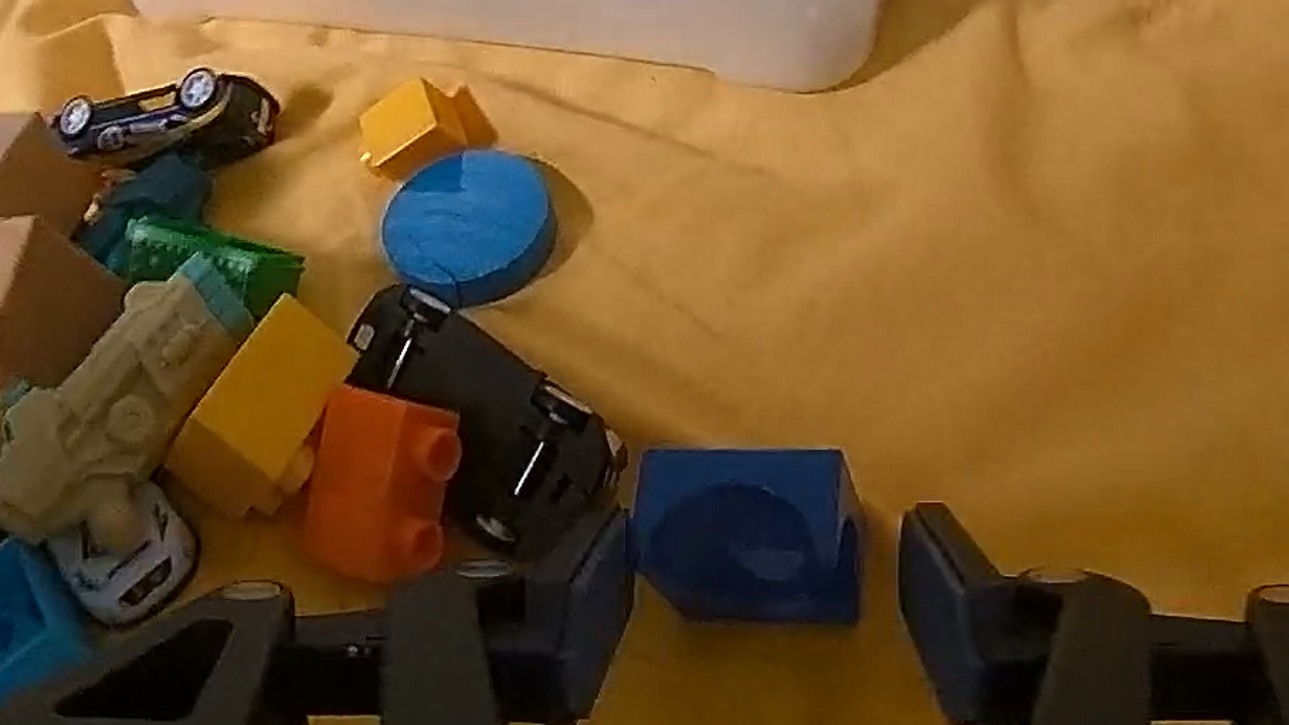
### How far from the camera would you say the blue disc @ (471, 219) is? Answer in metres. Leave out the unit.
0.225

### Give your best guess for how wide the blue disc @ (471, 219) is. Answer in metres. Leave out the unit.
0.038

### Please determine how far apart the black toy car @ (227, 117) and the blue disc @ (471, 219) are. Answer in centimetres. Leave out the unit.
7.0

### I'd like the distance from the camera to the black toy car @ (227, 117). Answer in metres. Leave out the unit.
0.229

